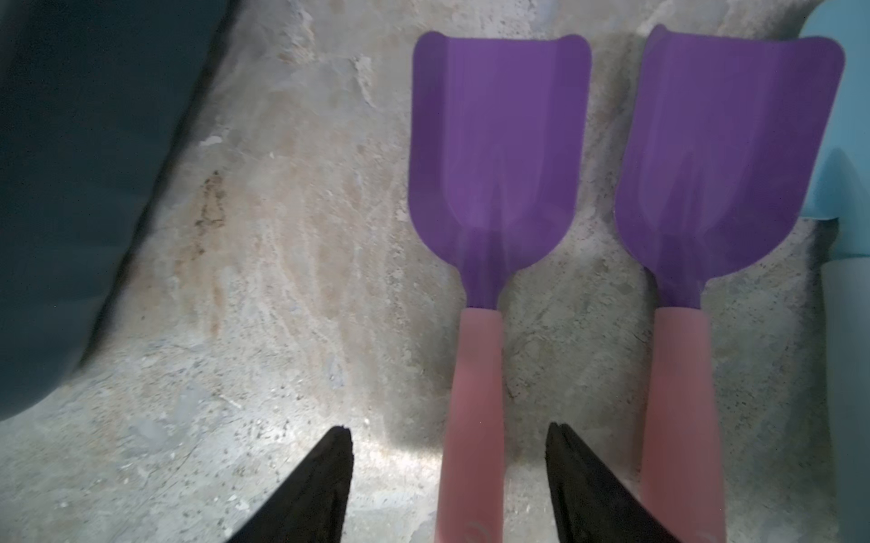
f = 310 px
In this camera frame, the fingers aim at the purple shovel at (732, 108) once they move up.
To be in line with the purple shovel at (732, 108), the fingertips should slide 12 cm right.
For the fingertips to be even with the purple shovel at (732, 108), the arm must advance 8 cm.
